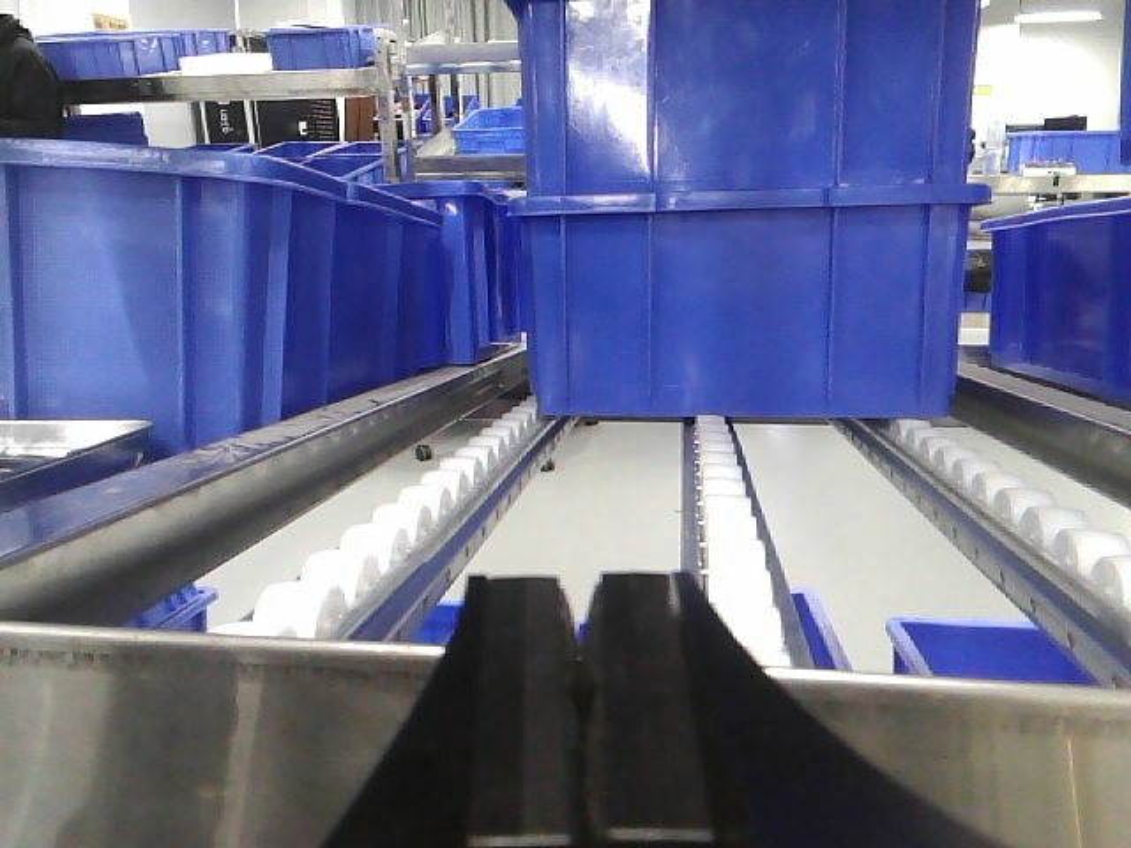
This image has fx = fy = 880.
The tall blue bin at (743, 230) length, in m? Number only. 0.331
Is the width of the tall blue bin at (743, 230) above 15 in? No
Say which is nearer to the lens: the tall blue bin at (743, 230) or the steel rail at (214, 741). steel rail
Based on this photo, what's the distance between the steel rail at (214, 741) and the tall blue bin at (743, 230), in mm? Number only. 517
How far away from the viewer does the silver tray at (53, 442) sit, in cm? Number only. 45.7
